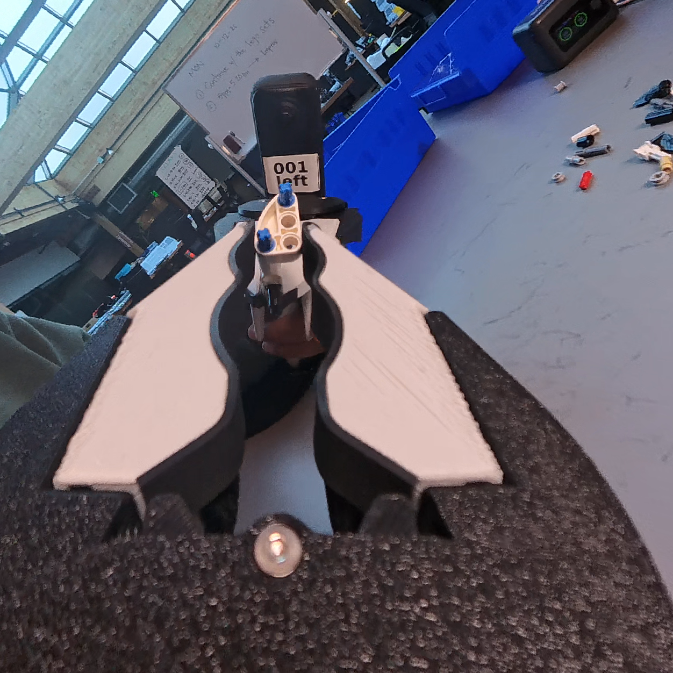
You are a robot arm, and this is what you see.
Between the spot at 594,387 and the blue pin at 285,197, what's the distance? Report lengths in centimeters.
Roughly 15.3 cm in a straight line.
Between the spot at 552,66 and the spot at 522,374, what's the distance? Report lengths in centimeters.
Roughly 39.3 cm in a straight line.
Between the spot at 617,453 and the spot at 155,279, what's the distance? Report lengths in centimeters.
Roughly 399.1 cm in a straight line.
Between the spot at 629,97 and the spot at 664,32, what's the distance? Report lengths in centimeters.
Roughly 8.3 cm in a straight line.
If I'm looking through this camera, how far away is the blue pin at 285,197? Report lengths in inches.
Maybe 5.5 in.
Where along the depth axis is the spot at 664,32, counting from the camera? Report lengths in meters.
About 0.346 m from the camera.
